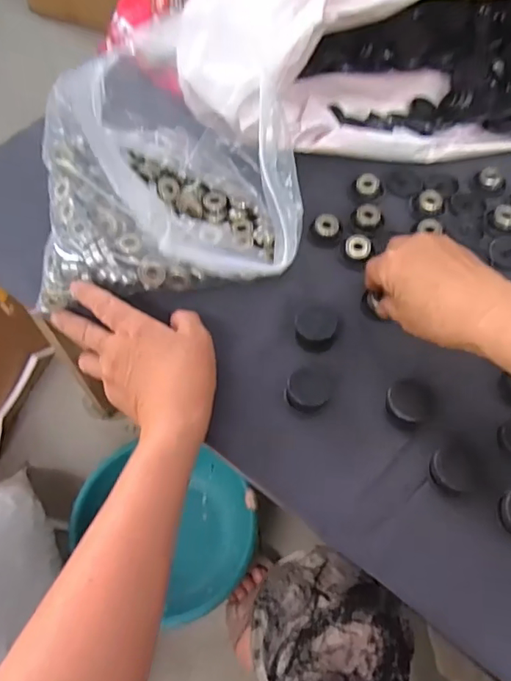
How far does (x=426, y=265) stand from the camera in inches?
13.86

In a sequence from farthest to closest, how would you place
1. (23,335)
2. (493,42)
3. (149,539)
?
1. (23,335)
2. (493,42)
3. (149,539)

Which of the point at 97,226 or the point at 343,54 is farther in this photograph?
the point at 343,54

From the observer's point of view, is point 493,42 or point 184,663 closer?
point 493,42

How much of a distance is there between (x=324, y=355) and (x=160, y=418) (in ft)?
0.459

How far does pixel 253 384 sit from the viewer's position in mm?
398

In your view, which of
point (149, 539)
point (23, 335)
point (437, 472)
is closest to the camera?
point (149, 539)

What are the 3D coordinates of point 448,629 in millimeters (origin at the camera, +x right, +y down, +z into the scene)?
(124, 185, 339)

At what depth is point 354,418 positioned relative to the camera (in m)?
0.393

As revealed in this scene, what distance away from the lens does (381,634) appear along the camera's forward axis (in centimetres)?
36.8

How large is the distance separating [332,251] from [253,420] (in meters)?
0.180

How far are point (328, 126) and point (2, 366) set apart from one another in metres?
0.663

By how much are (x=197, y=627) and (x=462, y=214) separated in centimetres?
65.0

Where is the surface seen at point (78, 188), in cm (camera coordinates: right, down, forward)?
(-15.1, -13.0, 45.1)

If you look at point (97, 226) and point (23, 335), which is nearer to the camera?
point (97, 226)

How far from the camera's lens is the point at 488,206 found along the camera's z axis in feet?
1.628

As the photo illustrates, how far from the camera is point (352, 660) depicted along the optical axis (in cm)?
36.1

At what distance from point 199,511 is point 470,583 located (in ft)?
1.776

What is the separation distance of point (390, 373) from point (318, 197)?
0.196 metres

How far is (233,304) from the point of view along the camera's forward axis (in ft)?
1.457

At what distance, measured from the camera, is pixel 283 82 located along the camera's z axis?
0.412m

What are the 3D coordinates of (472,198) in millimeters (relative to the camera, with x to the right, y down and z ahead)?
(208, -136, 506)

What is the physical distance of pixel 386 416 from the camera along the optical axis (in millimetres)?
395
